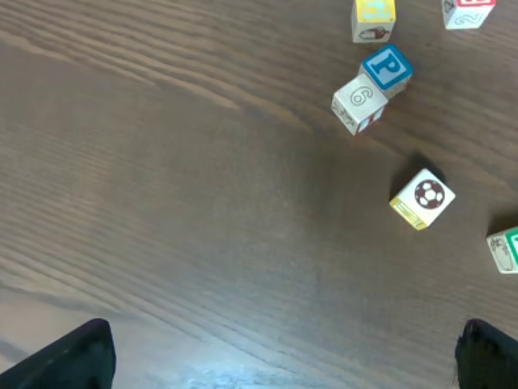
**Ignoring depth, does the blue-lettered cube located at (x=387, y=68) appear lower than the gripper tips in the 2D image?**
no

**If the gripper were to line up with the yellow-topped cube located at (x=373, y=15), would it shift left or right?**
right

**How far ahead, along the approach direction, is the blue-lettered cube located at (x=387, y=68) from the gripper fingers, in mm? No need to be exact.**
262 millimeters

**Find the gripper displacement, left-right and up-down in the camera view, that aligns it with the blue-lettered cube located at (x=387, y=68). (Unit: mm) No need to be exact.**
81 millimeters right, then 16 millimeters up

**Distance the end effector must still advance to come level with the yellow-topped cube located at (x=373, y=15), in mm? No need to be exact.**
291 millimeters

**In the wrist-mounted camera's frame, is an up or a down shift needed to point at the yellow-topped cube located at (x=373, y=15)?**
up

